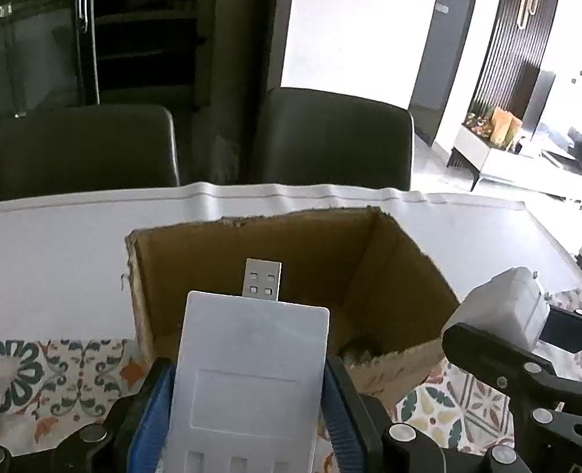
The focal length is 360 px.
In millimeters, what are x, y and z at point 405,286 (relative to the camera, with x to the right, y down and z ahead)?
(107, 44, 319)

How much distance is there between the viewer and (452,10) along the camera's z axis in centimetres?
275.5

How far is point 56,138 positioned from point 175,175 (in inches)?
9.35

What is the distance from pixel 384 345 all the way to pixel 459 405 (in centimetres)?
12.8

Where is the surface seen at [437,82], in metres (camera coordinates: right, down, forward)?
(1.504, -1.565, 3.174)

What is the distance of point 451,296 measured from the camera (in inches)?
10.47

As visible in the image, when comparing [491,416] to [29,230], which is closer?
[491,416]

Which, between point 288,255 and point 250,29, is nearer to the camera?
point 288,255

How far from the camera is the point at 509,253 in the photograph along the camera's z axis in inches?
24.01

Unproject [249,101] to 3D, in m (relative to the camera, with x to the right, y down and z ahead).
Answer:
(-0.176, -0.617, 1.543)

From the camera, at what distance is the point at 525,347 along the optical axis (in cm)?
11.8

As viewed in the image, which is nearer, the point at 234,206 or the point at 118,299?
the point at 118,299

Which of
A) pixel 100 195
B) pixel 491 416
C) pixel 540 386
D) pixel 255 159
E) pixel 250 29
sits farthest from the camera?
pixel 250 29

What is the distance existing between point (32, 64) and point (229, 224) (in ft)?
4.670

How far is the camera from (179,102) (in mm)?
2572

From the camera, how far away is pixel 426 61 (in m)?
3.284

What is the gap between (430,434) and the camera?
0.319 metres

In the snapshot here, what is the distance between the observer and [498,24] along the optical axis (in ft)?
6.480

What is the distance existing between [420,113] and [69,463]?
12.660 feet

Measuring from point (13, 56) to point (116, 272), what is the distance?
1320 millimetres

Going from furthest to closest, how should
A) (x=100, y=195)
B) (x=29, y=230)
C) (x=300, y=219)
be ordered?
(x=100, y=195) > (x=29, y=230) > (x=300, y=219)

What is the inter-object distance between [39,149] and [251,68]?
1123 millimetres

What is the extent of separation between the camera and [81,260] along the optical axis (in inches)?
16.47
